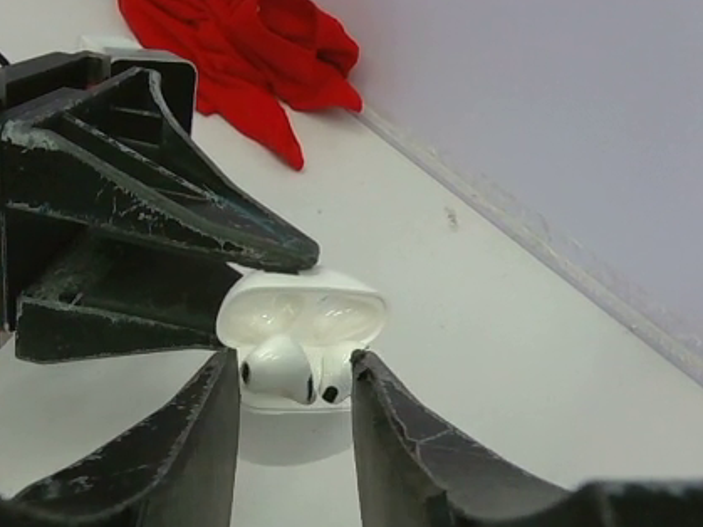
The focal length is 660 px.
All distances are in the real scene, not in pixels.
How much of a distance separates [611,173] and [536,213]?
71 millimetres

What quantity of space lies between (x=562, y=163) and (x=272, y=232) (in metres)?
0.414

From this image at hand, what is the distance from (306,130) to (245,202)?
1.408ft

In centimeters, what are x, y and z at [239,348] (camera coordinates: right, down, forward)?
(-2.8, 2.1, 16.1)

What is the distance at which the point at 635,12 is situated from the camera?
0.465 meters

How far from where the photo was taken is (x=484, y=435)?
0.397 m

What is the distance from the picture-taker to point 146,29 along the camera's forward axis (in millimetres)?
601

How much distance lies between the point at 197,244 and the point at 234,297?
0.056 ft

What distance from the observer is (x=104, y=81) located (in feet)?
0.672

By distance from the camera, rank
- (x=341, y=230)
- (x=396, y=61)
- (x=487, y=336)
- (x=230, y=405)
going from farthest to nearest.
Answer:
1. (x=396, y=61)
2. (x=341, y=230)
3. (x=487, y=336)
4. (x=230, y=405)

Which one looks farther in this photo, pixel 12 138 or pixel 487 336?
pixel 487 336

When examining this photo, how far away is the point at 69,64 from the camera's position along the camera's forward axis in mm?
207

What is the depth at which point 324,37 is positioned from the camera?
1.912 ft

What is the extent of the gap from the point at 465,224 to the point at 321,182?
0.425 ft

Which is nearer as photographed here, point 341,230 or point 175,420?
point 175,420

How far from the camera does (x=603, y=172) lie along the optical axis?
20.27 inches

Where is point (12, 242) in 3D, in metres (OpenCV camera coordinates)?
(-0.088, -0.006, 0.165)

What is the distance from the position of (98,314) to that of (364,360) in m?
0.078

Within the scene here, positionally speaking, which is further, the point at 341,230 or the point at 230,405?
the point at 341,230

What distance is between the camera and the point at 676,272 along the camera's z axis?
50.5 cm

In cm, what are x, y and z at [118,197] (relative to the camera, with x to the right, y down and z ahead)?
(-5.7, -1.6, 15.7)

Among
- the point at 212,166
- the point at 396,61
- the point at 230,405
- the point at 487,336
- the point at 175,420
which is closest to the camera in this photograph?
the point at 175,420

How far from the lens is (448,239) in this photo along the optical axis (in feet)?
1.785
